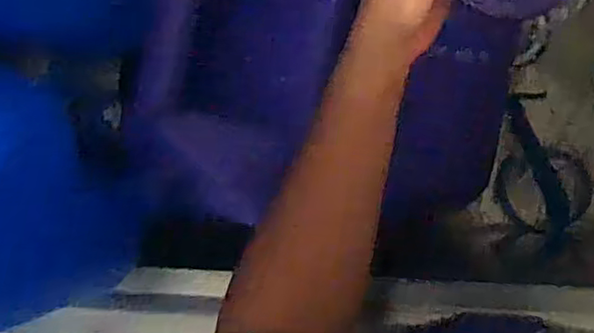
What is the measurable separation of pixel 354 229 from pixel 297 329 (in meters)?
0.071

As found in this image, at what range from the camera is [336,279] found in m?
0.419

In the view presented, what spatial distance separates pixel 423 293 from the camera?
54.5 cm

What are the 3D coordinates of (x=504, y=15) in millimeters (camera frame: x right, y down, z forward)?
(141, -104, 397)

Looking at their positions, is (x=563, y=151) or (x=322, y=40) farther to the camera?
(x=563, y=151)

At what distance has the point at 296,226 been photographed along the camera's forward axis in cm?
41.4

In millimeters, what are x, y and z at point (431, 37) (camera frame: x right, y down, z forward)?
(94, -90, 417)

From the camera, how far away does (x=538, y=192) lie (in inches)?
31.47

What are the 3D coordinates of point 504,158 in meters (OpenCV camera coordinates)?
(0.285, -0.010, 0.810)

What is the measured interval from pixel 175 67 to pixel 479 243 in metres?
0.514

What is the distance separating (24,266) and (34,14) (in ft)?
0.553

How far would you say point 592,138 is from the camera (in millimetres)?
773

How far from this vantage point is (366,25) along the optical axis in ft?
1.277

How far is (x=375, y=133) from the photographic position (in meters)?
0.419

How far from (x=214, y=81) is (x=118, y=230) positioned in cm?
13.9

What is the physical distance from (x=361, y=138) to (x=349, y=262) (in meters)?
0.083

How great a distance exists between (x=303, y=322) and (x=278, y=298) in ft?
0.073

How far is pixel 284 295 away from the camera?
1.339ft

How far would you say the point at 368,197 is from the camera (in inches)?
16.82
